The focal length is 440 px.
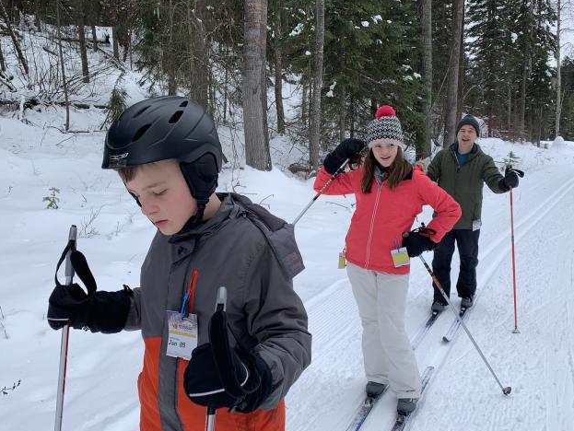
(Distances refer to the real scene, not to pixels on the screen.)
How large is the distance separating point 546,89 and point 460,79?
20.5 m

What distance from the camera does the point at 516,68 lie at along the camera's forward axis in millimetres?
32109

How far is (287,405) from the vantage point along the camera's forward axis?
3374mm

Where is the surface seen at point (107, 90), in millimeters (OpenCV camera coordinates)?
(-8731, -6078, 21545)

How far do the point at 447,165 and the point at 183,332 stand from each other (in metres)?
4.49

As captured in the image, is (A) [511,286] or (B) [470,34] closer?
(A) [511,286]

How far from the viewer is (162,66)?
422 inches

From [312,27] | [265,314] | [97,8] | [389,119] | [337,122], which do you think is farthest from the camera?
[97,8]

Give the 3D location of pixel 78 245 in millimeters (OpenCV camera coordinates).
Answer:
(-2767, 397, 5922)

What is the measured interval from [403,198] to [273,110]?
23.2 metres

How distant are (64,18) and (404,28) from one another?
1708 centimetres

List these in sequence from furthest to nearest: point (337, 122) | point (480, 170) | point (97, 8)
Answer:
point (97, 8) > point (337, 122) > point (480, 170)

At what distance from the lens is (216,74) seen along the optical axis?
11.3 m

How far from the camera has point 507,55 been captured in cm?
2860

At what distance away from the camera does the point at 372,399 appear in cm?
342

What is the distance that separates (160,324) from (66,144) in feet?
47.5

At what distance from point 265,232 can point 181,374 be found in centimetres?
57

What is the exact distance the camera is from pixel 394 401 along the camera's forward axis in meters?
3.44

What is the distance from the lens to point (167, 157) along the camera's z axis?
4.43ft

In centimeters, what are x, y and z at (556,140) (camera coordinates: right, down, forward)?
(1722, -481, 2742)

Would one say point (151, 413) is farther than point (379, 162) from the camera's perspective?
No

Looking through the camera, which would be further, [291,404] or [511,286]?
[511,286]

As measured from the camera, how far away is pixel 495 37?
28.4m
